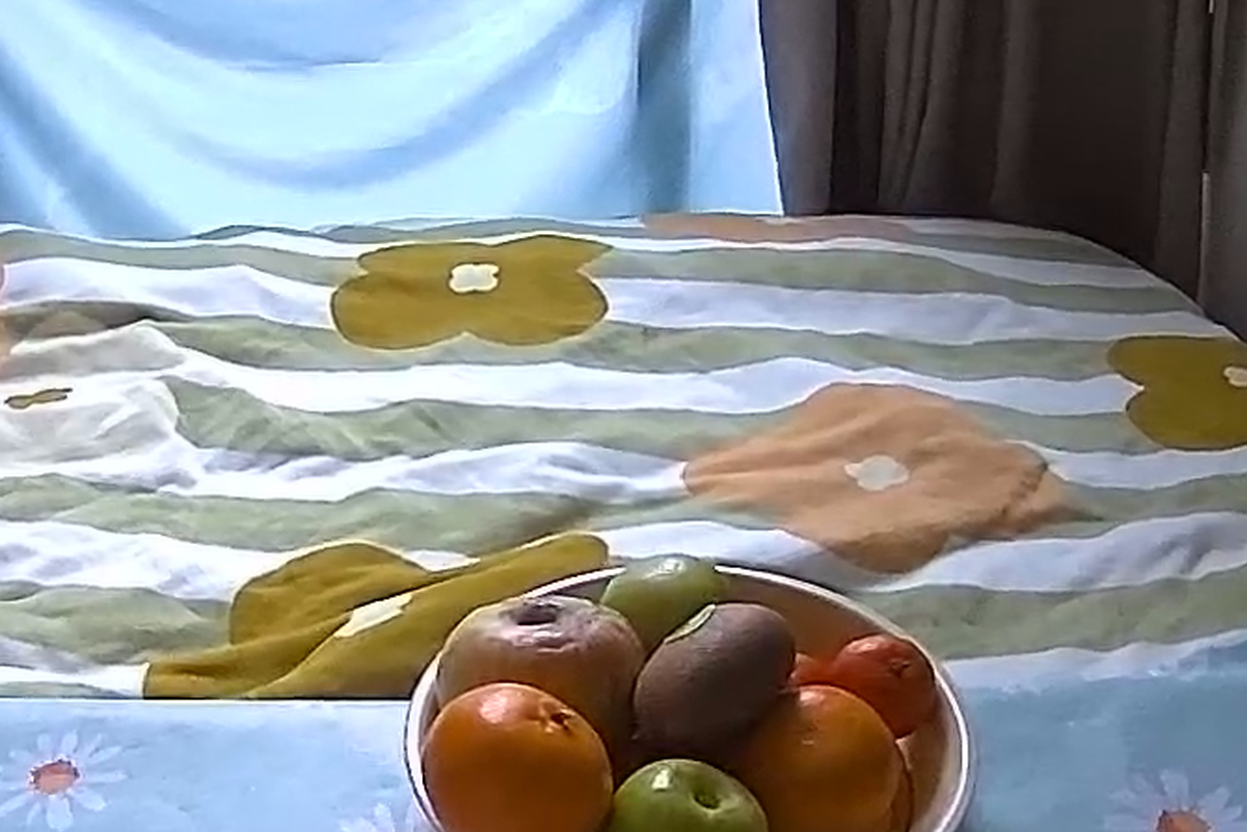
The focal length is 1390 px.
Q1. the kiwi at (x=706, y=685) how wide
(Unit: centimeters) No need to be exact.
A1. 4 cm.

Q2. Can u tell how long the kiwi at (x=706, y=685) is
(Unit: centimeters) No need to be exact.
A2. 7 cm.

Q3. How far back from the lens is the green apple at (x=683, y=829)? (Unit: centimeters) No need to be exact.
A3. 42 cm.

